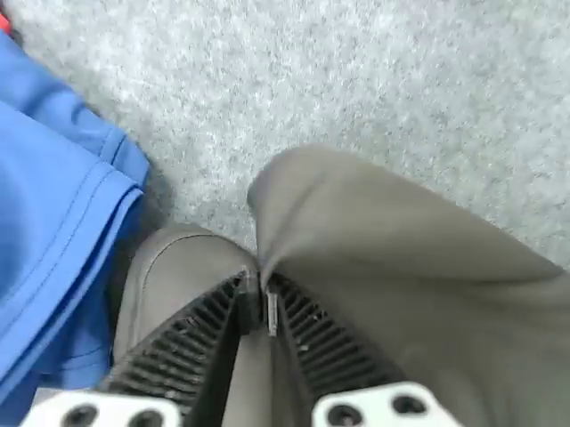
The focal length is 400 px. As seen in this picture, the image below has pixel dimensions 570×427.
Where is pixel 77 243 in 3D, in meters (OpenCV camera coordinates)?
(-0.081, 0.013, 0.166)

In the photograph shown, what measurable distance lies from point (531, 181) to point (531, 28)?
0.09 meters

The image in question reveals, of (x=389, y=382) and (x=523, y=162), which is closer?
(x=389, y=382)

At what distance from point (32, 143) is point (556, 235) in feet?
0.91

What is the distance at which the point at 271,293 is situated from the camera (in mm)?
122

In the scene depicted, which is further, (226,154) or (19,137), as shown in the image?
(226,154)

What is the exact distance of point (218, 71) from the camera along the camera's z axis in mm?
212

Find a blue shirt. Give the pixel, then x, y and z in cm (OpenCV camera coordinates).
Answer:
[54, 230], at (-9.1, 0.8, 16.7)

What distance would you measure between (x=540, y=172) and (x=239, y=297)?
0.20 metres

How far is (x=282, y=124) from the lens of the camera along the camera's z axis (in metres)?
0.22

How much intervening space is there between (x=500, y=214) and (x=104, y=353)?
22.8 cm

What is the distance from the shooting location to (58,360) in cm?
19.2

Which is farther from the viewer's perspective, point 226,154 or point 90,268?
point 226,154

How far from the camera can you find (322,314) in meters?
0.11

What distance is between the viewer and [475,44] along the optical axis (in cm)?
22.1

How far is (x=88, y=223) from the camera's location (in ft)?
0.55

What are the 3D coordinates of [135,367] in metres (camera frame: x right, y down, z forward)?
(-0.030, 0.033, 0.086)

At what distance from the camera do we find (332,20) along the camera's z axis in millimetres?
213

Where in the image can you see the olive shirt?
(373,258)
